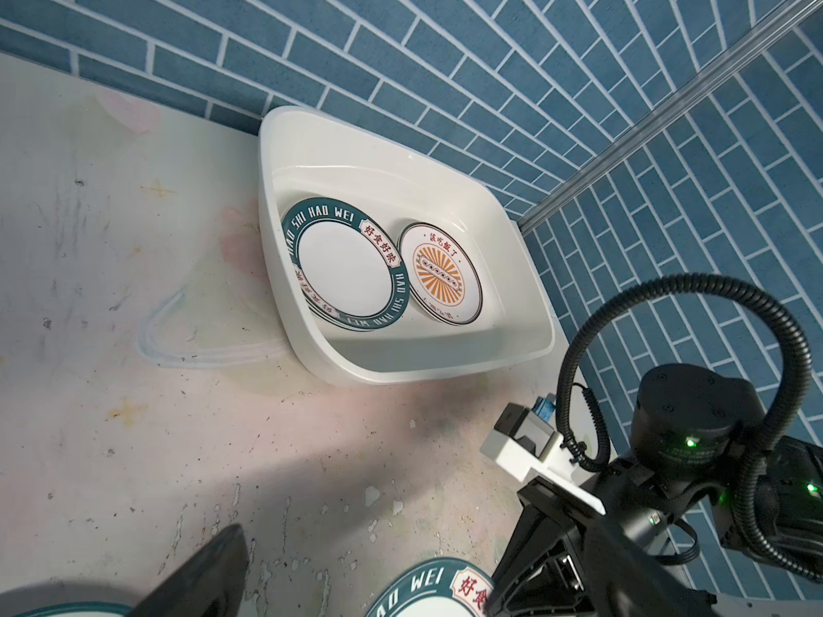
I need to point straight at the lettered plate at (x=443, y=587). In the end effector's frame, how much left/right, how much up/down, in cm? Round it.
right 3, down 32
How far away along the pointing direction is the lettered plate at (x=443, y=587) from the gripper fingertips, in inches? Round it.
6
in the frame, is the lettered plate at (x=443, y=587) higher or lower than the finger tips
lower
